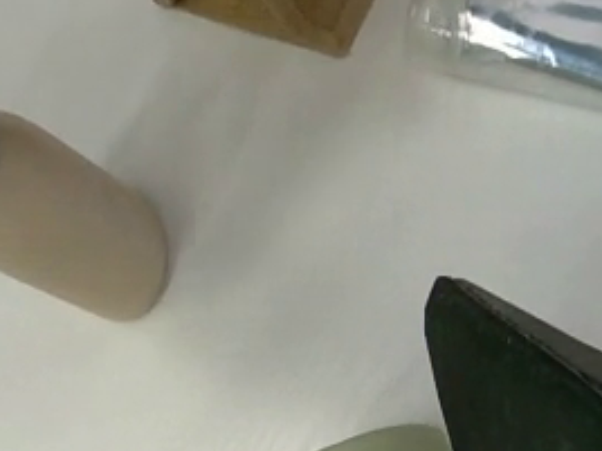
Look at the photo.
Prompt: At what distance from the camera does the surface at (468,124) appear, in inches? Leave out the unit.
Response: 17.6

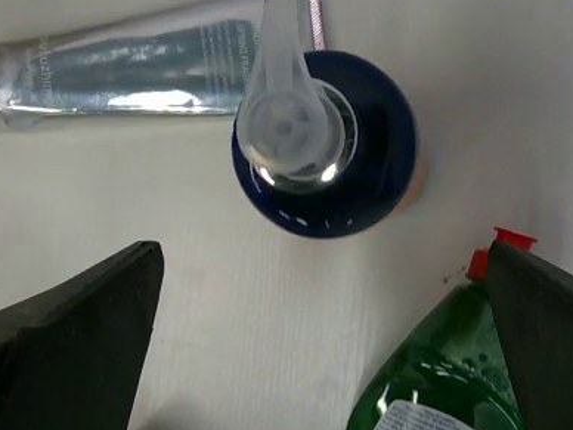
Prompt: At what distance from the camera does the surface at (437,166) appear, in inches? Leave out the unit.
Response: 11.3

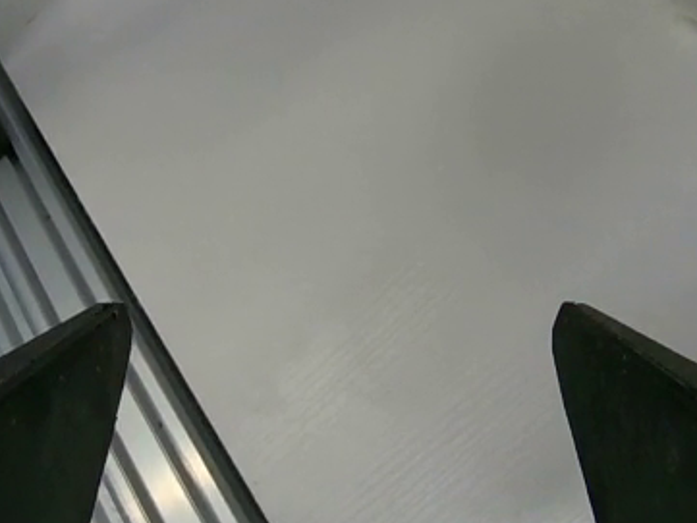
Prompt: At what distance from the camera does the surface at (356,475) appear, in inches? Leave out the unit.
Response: 15.8

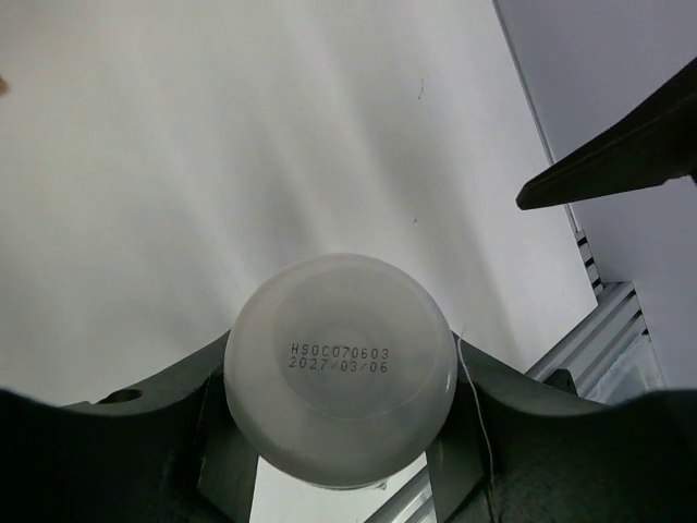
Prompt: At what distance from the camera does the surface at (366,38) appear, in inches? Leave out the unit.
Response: 15.0

